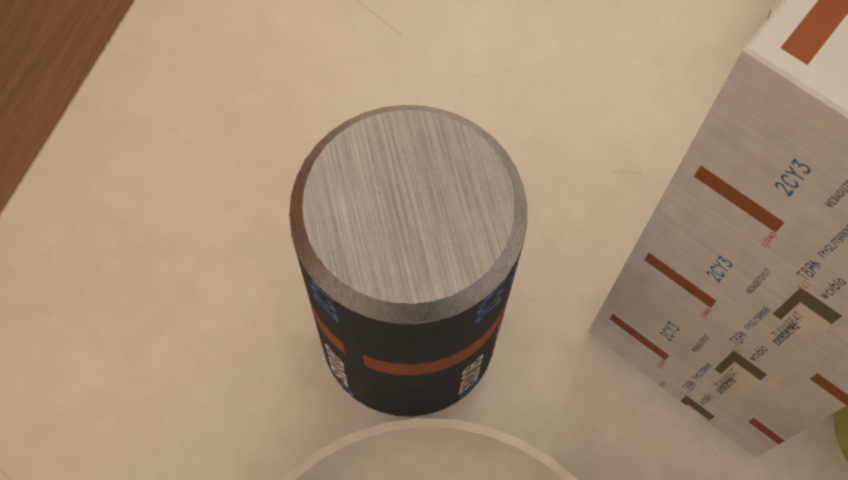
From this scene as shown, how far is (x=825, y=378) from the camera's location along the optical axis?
0.29 metres

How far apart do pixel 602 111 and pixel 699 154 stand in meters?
0.18

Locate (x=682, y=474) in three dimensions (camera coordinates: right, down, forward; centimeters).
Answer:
(9.4, 8.6, 37.3)

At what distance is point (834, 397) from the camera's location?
29.9 centimetres

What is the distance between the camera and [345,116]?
0.43m

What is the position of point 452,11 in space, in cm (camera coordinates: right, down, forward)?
(1.3, -10.0, 44.8)

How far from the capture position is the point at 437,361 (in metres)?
0.31

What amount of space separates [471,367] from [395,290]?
8.1cm

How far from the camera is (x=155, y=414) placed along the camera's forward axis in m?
0.38

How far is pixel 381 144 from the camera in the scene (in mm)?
286

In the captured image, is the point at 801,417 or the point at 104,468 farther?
the point at 104,468

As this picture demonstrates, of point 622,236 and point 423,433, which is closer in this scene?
point 423,433

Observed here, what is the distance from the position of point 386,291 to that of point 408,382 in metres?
0.07

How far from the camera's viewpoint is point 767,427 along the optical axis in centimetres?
34.7

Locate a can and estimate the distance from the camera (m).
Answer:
[408,253], 0.273 m

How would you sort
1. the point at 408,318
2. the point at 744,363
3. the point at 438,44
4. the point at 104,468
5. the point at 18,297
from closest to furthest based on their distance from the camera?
the point at 408,318
the point at 744,363
the point at 104,468
the point at 18,297
the point at 438,44

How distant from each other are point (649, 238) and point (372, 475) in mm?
127

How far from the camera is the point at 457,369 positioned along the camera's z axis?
1.081ft
